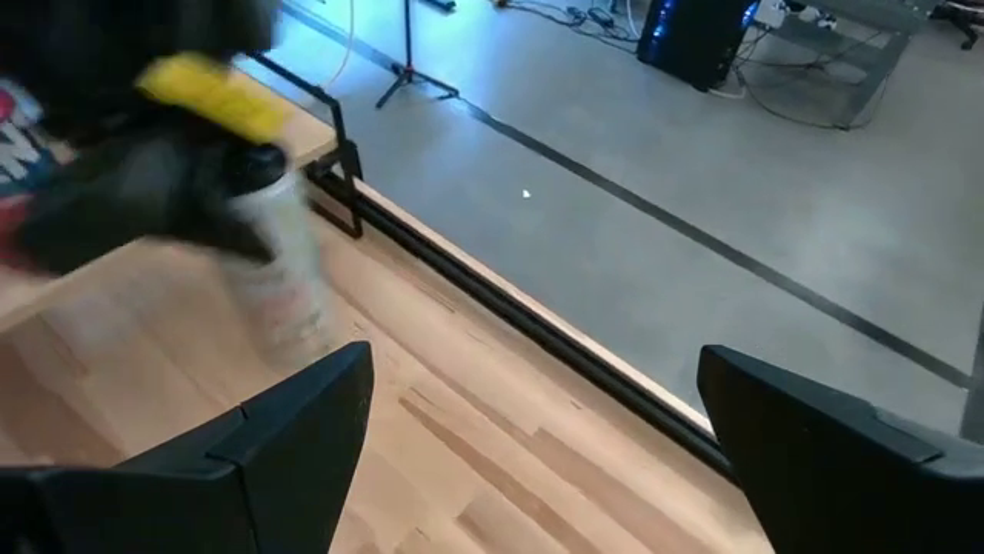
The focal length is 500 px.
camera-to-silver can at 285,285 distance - 296 millimeters
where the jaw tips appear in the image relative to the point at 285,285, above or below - Below
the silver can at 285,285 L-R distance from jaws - Left 140 millimeters
